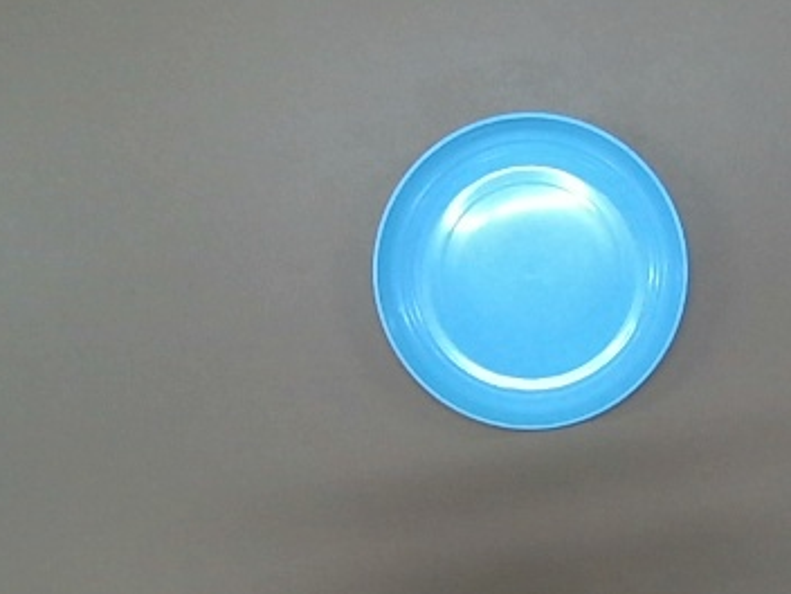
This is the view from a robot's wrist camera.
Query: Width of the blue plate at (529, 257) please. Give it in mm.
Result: 197mm
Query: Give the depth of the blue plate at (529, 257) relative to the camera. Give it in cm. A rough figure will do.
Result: 56cm
